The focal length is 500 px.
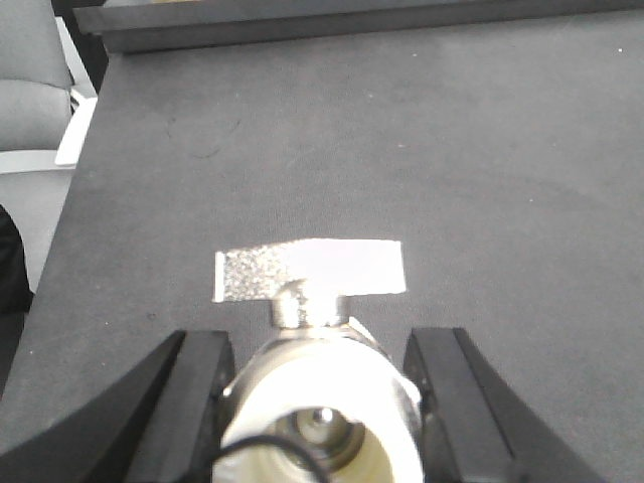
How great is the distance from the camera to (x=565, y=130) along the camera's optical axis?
0.68 m

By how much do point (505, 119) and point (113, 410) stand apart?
2.323ft

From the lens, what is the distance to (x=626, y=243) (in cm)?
54.9

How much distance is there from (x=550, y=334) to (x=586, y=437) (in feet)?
0.31

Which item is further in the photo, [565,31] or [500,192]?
[565,31]

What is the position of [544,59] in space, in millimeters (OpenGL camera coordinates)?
(371, 257, -791)

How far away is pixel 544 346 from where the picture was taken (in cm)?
47.2

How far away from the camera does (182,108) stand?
746mm

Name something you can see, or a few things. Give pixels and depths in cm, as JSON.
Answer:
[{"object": "belt", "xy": [424, 151], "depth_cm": 66.1}, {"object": "flat silver handle", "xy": [312, 267], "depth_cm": 13.0}, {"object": "metal valve", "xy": [316, 401], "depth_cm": 9.8}, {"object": "grey seat", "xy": [30, 91], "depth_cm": 103.7}]

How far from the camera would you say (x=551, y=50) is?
80.8cm

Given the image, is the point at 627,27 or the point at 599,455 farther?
the point at 627,27

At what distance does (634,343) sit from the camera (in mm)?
470

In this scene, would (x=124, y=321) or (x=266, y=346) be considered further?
(x=124, y=321)

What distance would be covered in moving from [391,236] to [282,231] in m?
0.13

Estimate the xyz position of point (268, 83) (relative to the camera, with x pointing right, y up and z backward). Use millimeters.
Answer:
(-67, 217, -777)

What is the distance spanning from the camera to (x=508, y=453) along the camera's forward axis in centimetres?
7.7

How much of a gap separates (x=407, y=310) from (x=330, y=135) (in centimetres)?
29.0

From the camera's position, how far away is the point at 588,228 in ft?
1.85
